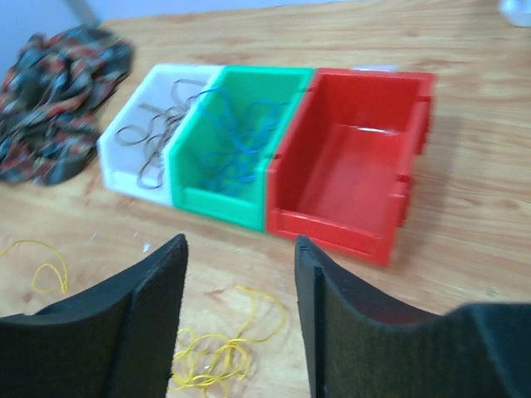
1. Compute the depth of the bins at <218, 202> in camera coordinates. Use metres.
about 0.376 m
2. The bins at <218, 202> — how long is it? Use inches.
about 7.1 in
